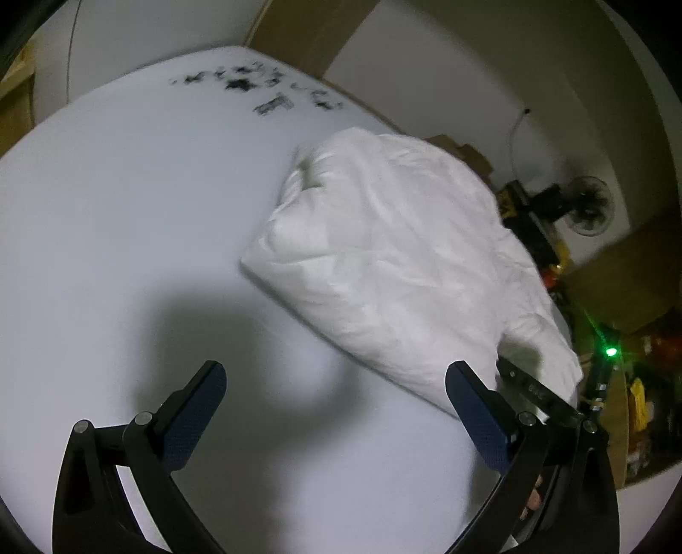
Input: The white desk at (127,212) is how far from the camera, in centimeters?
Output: 14.8
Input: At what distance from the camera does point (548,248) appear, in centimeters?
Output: 135.9
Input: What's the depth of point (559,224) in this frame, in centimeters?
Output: 154.5
